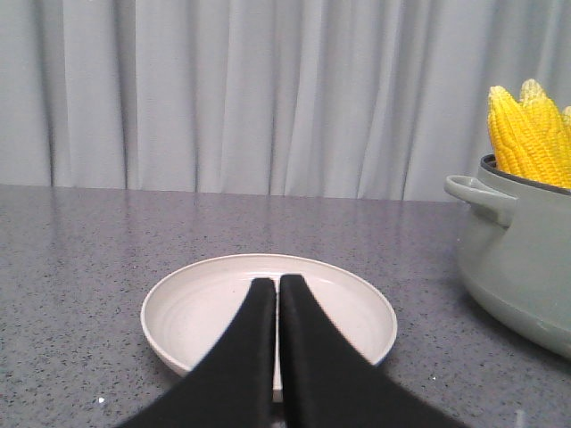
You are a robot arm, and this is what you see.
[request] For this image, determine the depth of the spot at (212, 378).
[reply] The depth is 7.1 centimeters.
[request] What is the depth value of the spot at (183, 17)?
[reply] Estimated at 70.6 centimeters.
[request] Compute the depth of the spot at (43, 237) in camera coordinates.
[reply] The camera is 54.0 centimeters from the spot at (43, 237).
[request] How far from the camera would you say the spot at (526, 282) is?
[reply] Roughly 33.7 centimeters.
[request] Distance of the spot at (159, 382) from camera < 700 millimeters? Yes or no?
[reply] yes
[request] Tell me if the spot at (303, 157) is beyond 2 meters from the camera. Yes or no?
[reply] no
